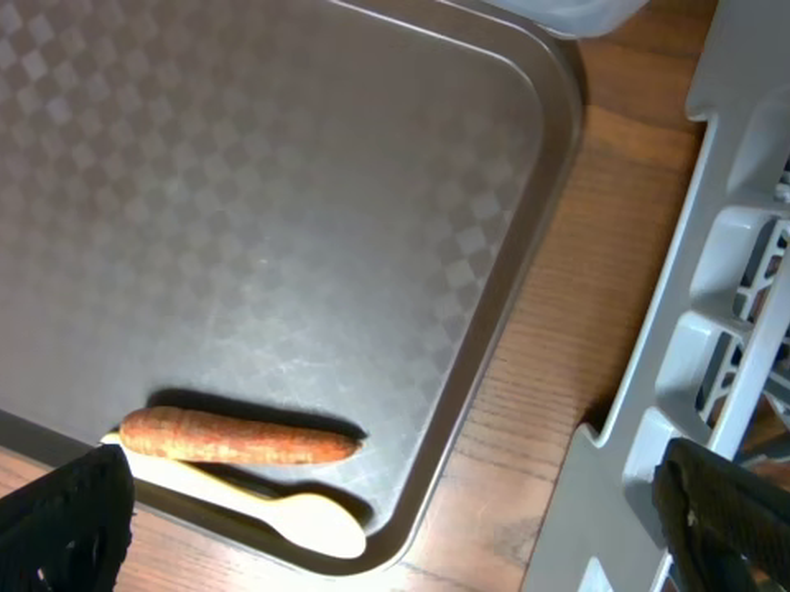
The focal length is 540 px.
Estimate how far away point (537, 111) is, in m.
0.246
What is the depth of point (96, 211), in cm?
28.3
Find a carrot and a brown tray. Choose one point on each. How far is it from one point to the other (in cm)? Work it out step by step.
Carrot: pixel (170, 433), depth ≈ 27.5 cm
Brown tray: pixel (211, 194), depth ≈ 27.3 cm
Gap across the image ≈ 12.5 cm
Depth gap = 27.5 − 27.3 = 0.2 cm
Distance = √(gap across the image² + depth gap²) = √(12.5² + 0.2²) = 12.5 cm
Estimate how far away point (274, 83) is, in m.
0.258
